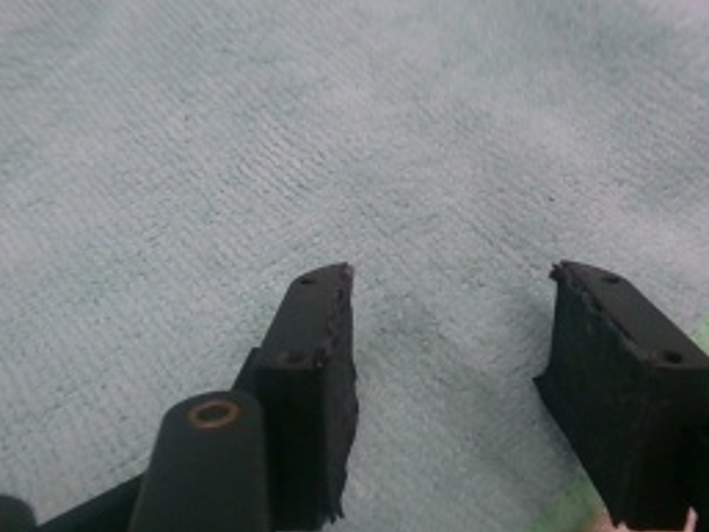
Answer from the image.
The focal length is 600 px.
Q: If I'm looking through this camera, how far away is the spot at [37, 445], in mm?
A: 97 millimetres.
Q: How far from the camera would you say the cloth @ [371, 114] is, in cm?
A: 13.6 centimetres.
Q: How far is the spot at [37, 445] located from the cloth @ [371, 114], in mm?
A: 91 millimetres.
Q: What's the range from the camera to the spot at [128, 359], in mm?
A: 103 millimetres.
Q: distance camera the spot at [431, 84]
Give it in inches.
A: 5.5 inches.
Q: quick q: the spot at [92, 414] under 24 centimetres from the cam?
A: Yes.
